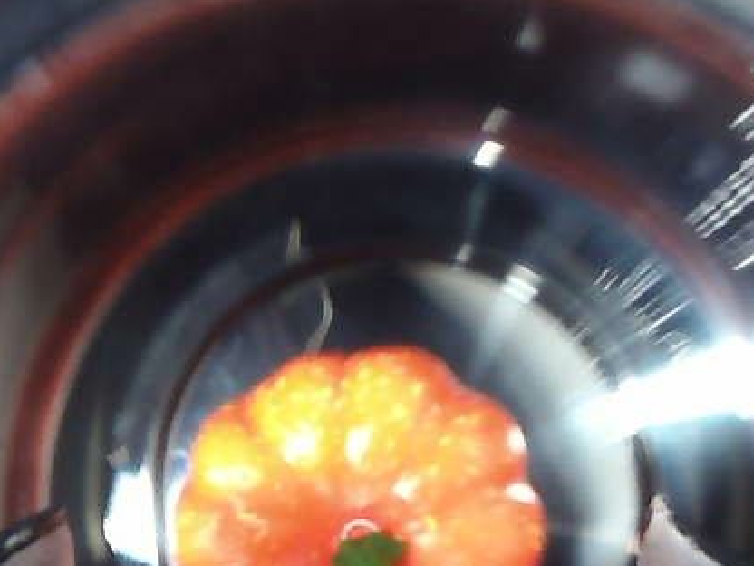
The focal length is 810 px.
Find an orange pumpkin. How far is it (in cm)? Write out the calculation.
Location: (357, 468)
Opposite edges: (176, 538), (544, 529)
Size in the image = sqrt((544 - 176)**2 + (538 - 529)**2) = 368 px
Real size ~ 7.1 cm
Depth = focal length * real size / size in the image = 810 * 7.1 / 368 = 15.6 cm
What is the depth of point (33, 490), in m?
0.196
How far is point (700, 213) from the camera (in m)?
0.187
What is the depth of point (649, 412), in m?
0.215
